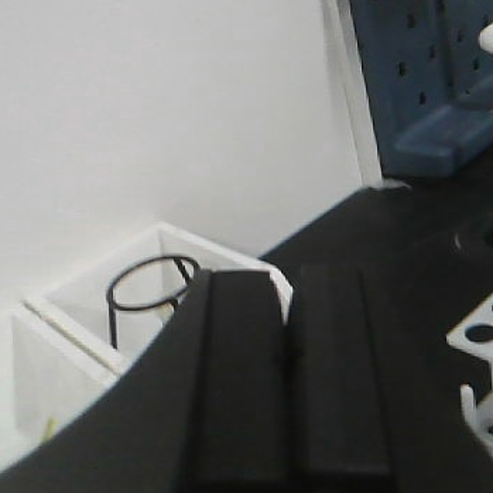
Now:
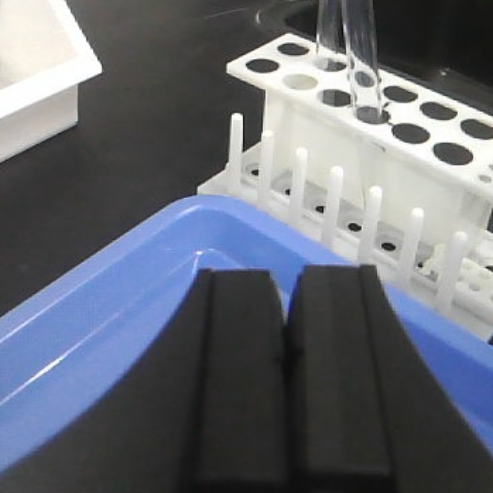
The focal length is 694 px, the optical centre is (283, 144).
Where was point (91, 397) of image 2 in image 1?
out of view
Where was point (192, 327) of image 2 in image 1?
on the gripper
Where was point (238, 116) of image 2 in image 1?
[467, 388]
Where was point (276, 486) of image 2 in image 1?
on the gripper
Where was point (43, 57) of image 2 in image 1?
hidden
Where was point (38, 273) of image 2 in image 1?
out of view
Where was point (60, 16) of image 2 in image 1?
hidden
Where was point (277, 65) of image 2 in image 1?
out of view
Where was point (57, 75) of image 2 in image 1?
hidden
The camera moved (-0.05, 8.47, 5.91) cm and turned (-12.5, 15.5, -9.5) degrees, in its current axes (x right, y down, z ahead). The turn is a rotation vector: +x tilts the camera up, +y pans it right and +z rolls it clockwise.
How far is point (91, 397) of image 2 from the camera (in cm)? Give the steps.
Match in image 1: out of view, so can't triangulate
Estimated depth ≈ 36.5 cm
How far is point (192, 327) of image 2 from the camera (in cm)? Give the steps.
Match in image 1: it moves with the camera, so can't triangulate
Estimated depth ≈ 10.5 cm
